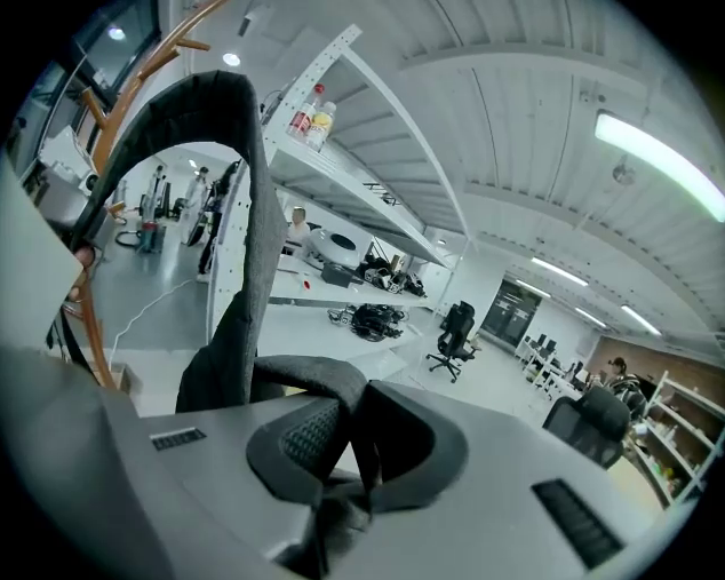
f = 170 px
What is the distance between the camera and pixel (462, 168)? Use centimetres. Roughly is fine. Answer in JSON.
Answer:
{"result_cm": 203}
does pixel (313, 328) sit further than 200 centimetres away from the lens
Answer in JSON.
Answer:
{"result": false}
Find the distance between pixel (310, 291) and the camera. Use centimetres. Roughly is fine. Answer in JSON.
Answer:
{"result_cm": 66}
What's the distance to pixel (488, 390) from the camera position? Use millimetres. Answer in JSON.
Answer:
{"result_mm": 2565}
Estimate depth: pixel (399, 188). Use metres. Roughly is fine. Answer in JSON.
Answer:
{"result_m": 1.38}
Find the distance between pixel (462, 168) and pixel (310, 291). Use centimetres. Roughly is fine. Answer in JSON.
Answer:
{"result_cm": 281}
